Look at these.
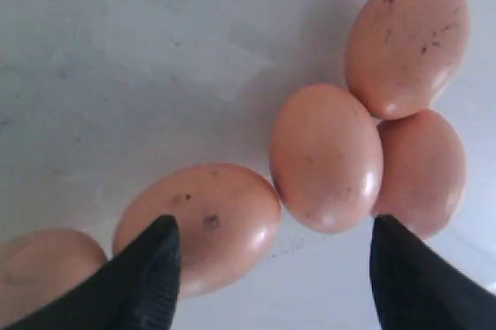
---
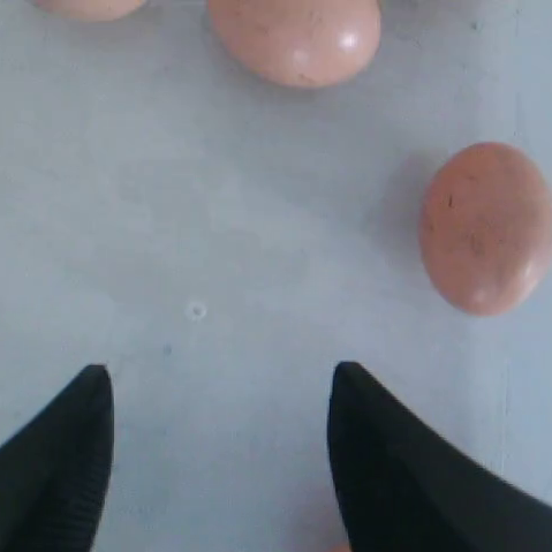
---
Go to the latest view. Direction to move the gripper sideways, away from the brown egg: left.
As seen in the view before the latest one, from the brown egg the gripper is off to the left.
